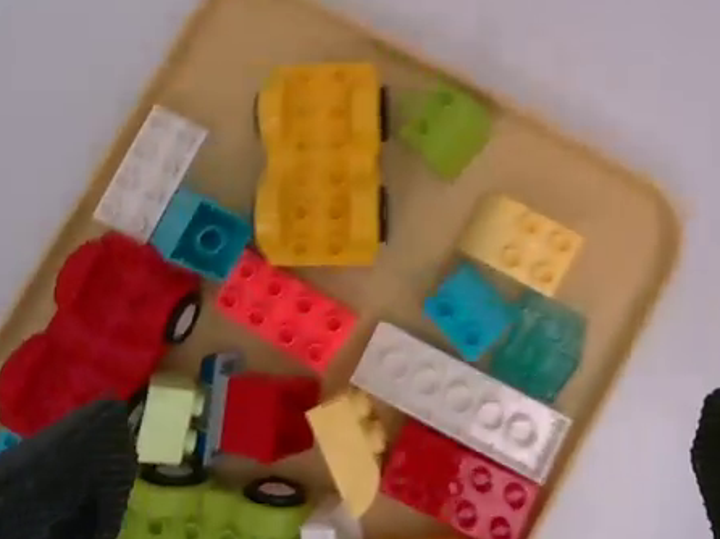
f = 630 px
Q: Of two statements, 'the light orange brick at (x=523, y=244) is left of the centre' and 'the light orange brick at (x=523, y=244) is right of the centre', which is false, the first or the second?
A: the first
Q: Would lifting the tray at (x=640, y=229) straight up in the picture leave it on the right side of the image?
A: yes
